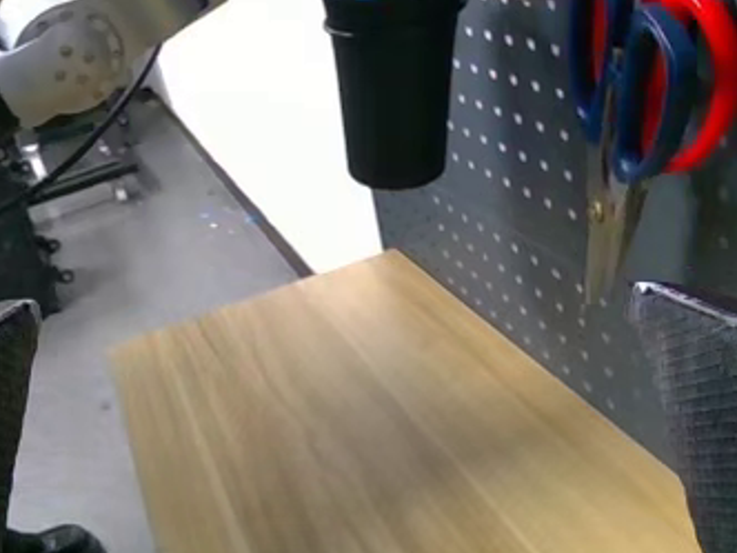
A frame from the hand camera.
Comparing pixel (269,427) and pixel (32,18), the more distant object is pixel (269,427).
The depth of pixel (220,516) is 52.6 cm.
Subtracting the depth of pixel (713,405) from that of pixel (578,436) gives 45.4 cm.
The camera's distance to pixel (356,58) comes out to 47.0 cm.
